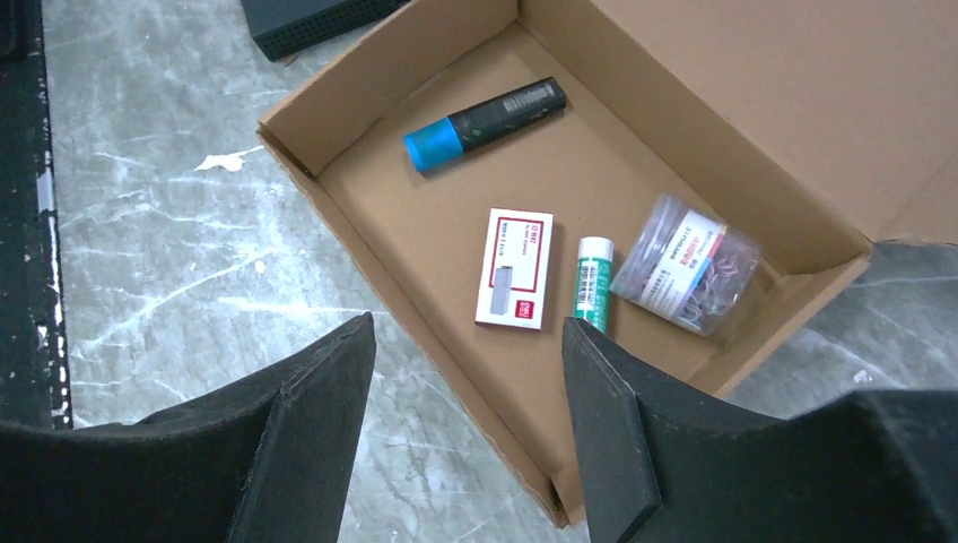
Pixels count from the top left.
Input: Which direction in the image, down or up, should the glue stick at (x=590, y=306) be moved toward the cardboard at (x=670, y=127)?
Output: up
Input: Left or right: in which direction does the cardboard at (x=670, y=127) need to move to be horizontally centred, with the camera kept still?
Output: left
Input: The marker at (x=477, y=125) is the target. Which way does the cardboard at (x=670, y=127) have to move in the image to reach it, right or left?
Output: left
